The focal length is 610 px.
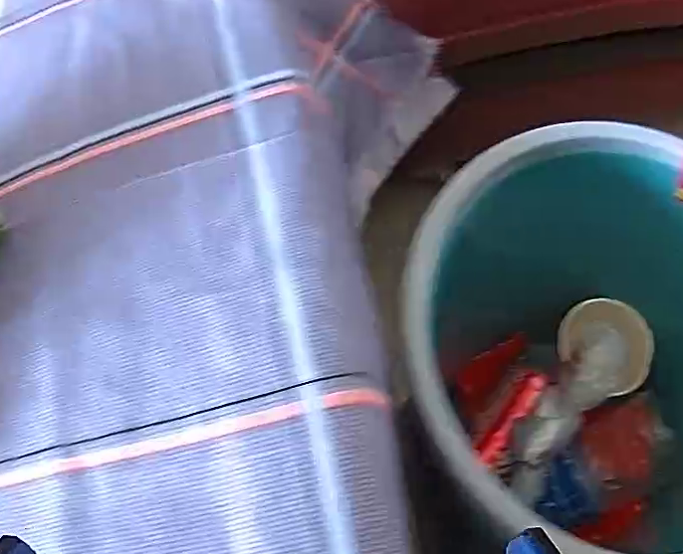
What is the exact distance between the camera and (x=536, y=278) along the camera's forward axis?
1.375 feet

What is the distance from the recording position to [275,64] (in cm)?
28.5

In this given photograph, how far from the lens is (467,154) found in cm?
68.4

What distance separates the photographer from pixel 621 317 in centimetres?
42.2

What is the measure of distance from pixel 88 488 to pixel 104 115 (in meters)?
0.186

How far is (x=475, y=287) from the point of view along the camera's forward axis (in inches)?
15.18

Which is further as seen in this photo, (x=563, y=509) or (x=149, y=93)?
(x=563, y=509)

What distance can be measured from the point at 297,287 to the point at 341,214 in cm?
4.2

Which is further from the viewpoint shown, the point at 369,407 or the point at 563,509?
the point at 563,509

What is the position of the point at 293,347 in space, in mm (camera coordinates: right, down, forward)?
(-17, 24, 210)

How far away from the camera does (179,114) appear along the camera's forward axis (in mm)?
277

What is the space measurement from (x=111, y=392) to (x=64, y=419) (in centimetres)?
2.2

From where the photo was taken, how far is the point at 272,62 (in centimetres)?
28.6

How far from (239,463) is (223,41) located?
0.217 metres

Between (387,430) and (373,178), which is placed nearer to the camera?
(387,430)

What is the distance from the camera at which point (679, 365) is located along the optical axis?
397 mm

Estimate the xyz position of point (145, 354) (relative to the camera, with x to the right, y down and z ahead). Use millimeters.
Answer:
(-72, 28, 217)

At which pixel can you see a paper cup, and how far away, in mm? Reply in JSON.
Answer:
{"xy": [604, 340], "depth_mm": 387}

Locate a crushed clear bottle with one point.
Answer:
(555, 410)
